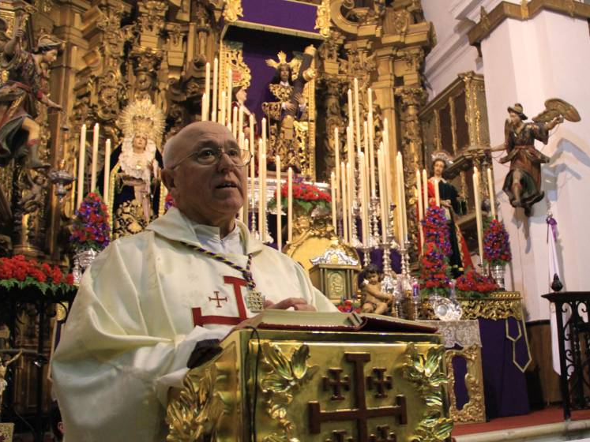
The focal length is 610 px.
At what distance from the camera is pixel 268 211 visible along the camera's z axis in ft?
23.4

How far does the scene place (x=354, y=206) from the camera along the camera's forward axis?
280 inches

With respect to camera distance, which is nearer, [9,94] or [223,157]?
[223,157]

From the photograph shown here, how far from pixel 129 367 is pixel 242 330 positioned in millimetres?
510

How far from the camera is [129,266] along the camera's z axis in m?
2.07

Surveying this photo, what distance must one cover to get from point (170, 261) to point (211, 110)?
21.9 feet

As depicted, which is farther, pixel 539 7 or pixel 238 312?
pixel 539 7

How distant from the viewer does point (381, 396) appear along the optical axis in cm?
154

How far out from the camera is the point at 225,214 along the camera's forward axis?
2.27 m

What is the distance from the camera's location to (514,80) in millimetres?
7900

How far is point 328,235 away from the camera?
20.9ft

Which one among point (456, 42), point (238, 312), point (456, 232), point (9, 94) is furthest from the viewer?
point (456, 42)

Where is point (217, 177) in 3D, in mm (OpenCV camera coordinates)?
(-276, -156, 2189)

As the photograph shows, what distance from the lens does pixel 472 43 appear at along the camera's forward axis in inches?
348

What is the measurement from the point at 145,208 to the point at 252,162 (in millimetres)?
1618

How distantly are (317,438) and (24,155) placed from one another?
17.2ft

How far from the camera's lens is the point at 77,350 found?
1799mm

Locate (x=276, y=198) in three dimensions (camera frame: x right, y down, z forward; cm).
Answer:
(-22, -26, 715)

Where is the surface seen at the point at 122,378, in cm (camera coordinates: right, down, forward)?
(-49, 44, 174)

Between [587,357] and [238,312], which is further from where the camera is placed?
[587,357]

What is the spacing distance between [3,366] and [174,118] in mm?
5900

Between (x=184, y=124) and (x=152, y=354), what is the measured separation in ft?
26.2

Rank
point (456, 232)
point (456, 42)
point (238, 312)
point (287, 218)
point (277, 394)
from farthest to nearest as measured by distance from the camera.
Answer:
point (456, 42) > point (456, 232) > point (287, 218) > point (238, 312) > point (277, 394)
